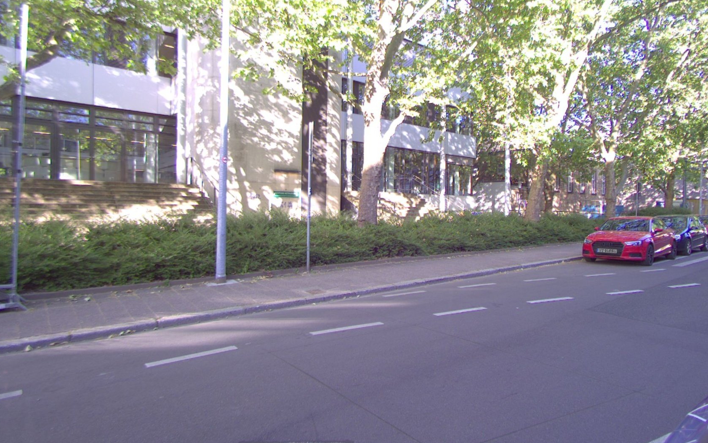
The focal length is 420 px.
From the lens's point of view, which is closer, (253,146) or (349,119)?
(253,146)

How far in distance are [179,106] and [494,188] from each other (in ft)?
113

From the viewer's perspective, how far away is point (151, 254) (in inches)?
301

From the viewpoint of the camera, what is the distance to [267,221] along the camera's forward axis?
33.5 ft

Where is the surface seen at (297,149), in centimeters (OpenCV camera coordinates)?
(-247, -305, 1840)

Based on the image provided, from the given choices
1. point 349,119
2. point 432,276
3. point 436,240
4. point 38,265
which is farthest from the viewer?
point 349,119

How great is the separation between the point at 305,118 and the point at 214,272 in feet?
38.2

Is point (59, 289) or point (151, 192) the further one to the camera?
point (151, 192)

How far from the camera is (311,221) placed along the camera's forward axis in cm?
1149

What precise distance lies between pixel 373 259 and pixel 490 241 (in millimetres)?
5283

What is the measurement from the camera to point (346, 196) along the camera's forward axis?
2099cm

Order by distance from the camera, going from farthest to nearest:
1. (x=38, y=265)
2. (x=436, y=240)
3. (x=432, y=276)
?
1. (x=436, y=240)
2. (x=432, y=276)
3. (x=38, y=265)

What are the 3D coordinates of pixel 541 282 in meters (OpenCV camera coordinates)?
(4.01, 1.25, 8.86)

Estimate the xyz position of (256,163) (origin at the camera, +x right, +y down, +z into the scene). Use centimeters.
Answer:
(-401, -228, 1723)

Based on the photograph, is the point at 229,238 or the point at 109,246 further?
the point at 229,238

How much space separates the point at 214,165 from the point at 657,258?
52.4 ft

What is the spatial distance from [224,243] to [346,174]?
13.6 meters

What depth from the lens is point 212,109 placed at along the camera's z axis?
54.3ft

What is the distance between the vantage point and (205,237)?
883 cm

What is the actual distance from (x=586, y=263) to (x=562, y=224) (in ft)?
19.3

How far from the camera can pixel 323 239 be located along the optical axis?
33.2ft

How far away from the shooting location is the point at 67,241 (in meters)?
7.21

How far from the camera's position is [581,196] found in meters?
52.6
